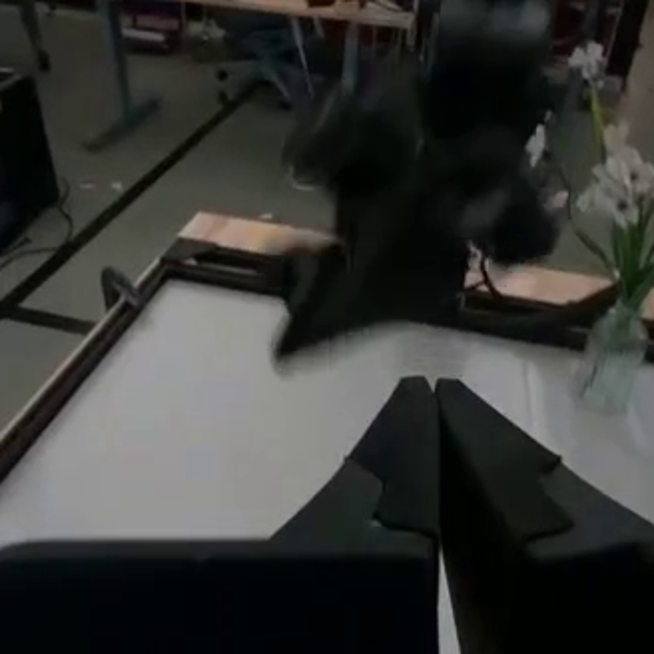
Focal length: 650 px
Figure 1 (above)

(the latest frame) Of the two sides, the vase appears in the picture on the right.
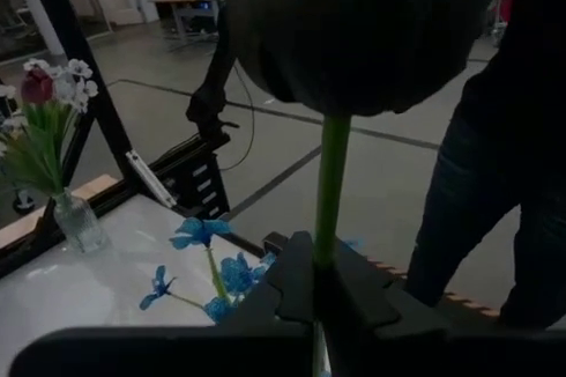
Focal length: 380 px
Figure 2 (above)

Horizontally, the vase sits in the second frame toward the left.
